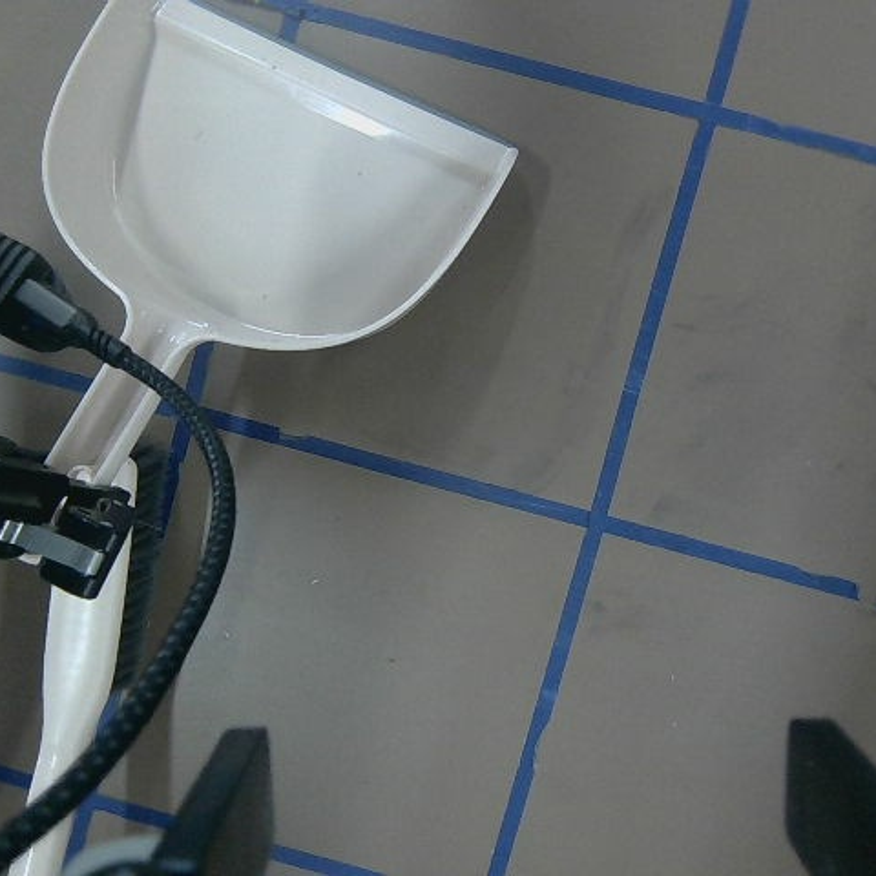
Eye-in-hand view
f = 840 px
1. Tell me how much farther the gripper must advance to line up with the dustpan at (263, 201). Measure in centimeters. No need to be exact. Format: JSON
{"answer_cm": 34}
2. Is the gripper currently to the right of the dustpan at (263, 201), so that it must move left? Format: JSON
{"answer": true}
